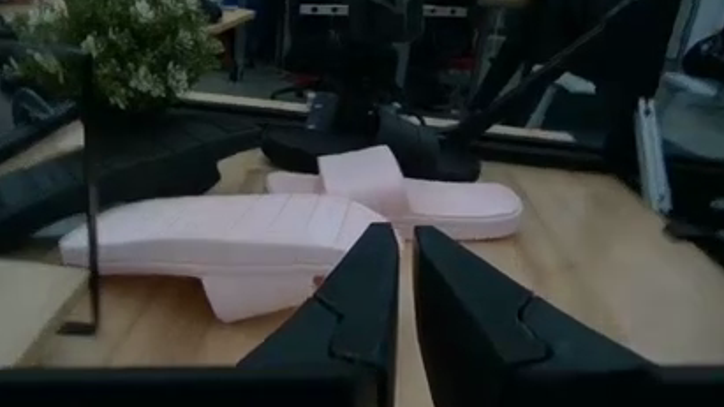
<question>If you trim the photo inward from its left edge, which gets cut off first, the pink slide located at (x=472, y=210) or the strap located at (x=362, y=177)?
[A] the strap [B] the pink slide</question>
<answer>[A] the strap</answer>
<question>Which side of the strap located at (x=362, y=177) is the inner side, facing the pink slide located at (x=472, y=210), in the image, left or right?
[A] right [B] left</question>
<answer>[A] right</answer>
